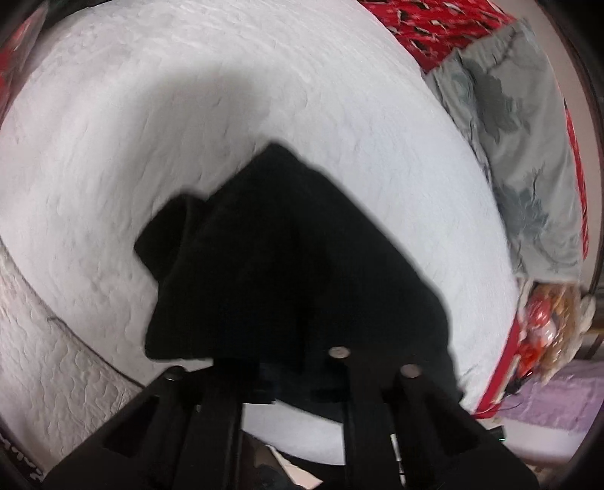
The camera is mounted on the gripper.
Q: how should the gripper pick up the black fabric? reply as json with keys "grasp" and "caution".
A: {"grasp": "pinch a raised fold of the fabric and lift slowly", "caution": "avoid catching the white cover underneath"}
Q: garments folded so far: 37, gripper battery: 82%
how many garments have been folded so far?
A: 37 garments
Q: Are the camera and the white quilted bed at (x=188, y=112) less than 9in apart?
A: Yes.
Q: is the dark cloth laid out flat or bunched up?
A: it's loosely folded and bunched up, not spread out flat.
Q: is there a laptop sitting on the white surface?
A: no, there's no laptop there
